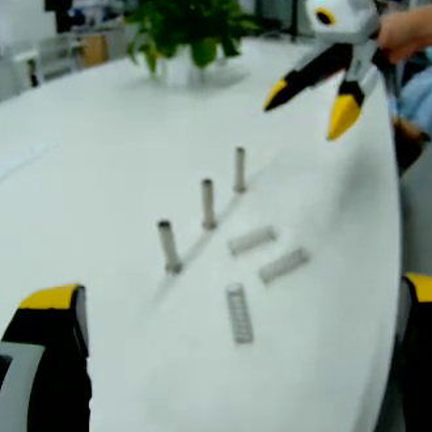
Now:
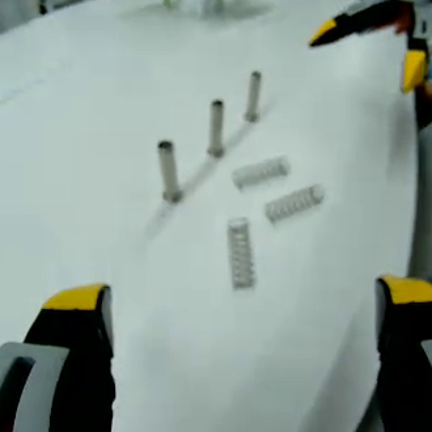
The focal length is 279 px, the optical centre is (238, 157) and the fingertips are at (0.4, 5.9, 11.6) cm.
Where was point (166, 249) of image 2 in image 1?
[172, 314]
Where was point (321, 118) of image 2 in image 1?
[304, 182]
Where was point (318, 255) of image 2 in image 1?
[310, 309]
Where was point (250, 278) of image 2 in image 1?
[248, 335]
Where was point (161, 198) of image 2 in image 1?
[164, 270]
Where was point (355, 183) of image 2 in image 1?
[339, 240]
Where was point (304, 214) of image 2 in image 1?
[294, 273]
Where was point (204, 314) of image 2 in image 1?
[210, 368]
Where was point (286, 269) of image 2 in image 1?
[281, 324]
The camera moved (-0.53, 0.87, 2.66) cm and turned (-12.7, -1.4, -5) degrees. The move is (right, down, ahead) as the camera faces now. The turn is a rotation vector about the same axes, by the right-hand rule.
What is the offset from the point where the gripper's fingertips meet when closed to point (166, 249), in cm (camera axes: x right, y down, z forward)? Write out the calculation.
Same point in image 1: (172, 314)
Lens distortion: too large to triangulate
Depth by eye ≈ 19.2 cm
Right of the camera ≈ -5.3 cm
Down from the camera ≈ 6.8 cm
Offset = (right, down, depth) − fingertips = (-5.3, 6.8, 19.2) − (0.4, 5.9, 11.6) = (-5.7, 0.9, 7.6) cm
Is that point where the fingertips would close? no
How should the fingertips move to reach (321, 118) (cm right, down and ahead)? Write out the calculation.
Same point in image 1: (304, 182)
Lens distortion: small
With the camera's turn undone = (304, 182) rotated by (12.7, 1.4, 5) degrees = (312, 126)
Disparity in x = 312 − 321 = -9 px, too small to triangulate
Depth by eye ≈ 33.9 cm
Right of the camera ≈ 10.4 cm
Down from the camera ≈ -4.9 cm
Offset = (right, down, depth) − fingertips = (10.4, -4.9, 33.9) − (0.4, 5.9, 11.6) = (10.0, -10.8, 22.3) cm
Is that point where the fingertips would close? no
